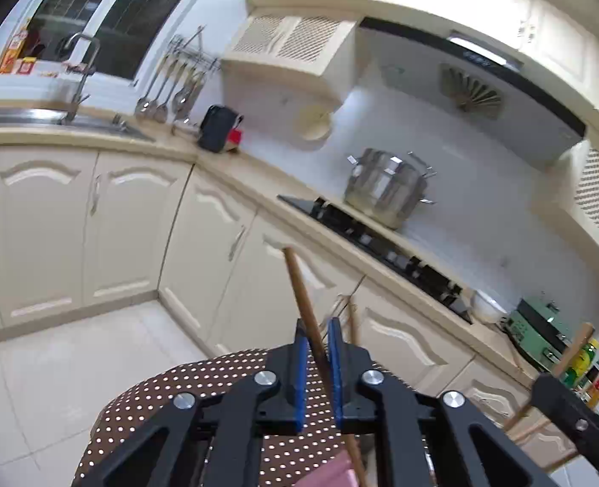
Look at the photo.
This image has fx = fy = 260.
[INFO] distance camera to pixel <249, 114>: 1578 millimetres.
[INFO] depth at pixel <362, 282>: 713 millimetres.
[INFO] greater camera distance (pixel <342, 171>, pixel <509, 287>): Pixel <342, 171>.
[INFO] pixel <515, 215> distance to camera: 917 millimetres.
